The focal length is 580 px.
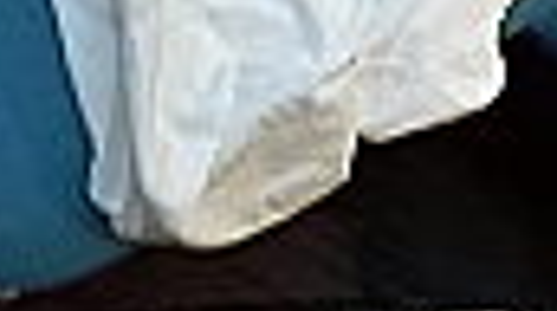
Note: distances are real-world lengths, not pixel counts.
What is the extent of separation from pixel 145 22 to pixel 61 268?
0.608 feet

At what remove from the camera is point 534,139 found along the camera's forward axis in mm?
1258

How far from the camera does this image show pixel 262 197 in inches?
18.46

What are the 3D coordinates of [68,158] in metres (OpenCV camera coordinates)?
(-0.143, 0.002, 0.395)

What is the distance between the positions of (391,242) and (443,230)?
0.399 ft

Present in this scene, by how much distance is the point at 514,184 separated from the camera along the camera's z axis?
1.196 metres

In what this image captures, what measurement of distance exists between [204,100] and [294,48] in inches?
3.27

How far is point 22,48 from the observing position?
387 millimetres

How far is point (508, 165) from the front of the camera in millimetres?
1205

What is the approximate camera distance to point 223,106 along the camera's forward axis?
1.367 ft

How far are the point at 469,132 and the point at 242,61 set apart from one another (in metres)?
0.863

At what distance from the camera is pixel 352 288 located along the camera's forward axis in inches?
38.64

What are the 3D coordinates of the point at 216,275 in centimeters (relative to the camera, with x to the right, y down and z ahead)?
(-9.5, 18.4, 89.5)

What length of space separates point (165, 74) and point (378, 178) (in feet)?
2.373

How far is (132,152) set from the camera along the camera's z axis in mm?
388

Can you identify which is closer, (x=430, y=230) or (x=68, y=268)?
(x=68, y=268)

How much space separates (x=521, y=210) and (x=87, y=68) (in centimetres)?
101.7

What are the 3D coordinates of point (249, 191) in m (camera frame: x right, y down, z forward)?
(-0.023, 0.028, 0.455)

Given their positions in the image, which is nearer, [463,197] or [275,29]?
[275,29]

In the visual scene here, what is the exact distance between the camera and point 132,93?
38.4cm
